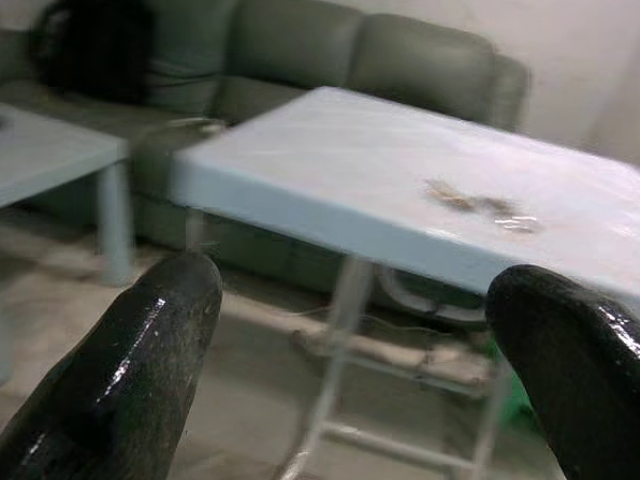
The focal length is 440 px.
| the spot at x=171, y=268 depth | 86 mm |
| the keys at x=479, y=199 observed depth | 518 mm |
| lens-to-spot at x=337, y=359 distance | 863 mm |
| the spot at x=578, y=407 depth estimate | 71 mm |
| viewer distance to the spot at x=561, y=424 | 76 mm |
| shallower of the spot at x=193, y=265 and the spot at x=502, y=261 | The spot at x=193, y=265 |
